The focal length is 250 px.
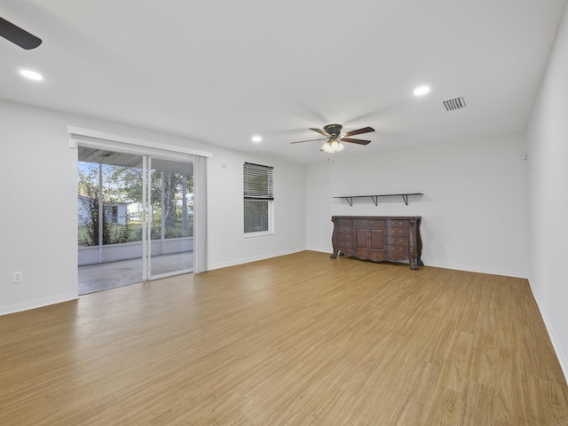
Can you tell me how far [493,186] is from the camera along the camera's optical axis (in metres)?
4.50

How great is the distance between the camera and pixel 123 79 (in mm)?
2508

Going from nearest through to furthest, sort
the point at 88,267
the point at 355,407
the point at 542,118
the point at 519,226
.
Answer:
the point at 355,407, the point at 542,118, the point at 519,226, the point at 88,267

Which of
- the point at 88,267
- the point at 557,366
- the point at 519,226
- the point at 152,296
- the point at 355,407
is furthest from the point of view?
the point at 88,267

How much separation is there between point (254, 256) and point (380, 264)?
281 cm

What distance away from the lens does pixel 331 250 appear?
22.6 ft

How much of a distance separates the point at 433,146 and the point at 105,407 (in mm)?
6082

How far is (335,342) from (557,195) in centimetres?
220

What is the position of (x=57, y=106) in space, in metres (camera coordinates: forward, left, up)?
(3.12, 2.81, 1.33)

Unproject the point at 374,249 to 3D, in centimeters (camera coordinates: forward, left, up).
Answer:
(541, -194, -79)

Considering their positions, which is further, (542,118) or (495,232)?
(495,232)

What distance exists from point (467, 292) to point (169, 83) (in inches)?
181

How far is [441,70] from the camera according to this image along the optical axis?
94.0 inches

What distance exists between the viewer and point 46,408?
1.52 m

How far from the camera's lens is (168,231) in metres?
4.75

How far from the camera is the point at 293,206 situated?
696 centimetres

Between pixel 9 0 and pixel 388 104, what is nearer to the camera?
pixel 9 0

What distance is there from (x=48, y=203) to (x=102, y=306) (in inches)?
58.7

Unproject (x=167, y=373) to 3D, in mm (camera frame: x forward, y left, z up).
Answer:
(1853, 861, -1182)

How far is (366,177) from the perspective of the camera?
6098 millimetres

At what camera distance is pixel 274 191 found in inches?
253

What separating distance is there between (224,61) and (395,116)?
248 centimetres
